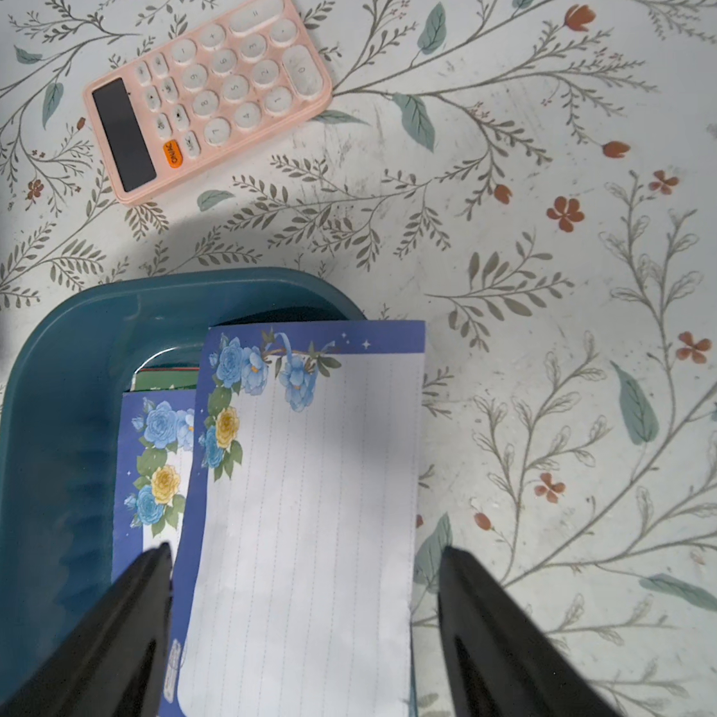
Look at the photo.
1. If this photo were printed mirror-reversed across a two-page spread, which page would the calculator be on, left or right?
right
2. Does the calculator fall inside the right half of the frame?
no
